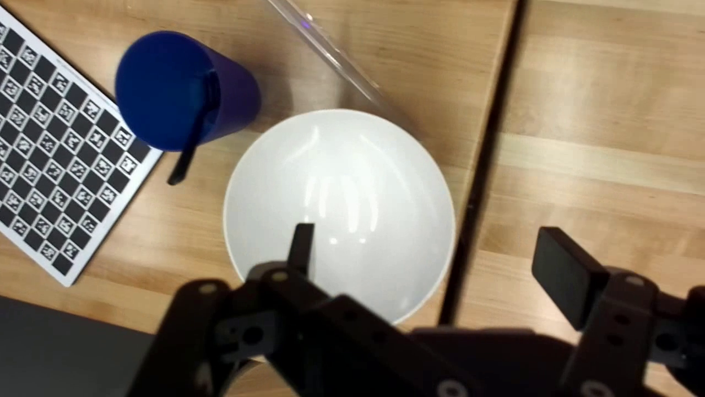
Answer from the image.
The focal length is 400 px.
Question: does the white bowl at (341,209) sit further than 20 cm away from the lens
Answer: yes

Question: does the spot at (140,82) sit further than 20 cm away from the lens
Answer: yes

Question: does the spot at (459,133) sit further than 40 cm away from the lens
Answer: no

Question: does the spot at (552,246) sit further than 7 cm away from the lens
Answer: yes

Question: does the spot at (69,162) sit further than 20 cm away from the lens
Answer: yes

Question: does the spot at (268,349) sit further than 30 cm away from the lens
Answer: no

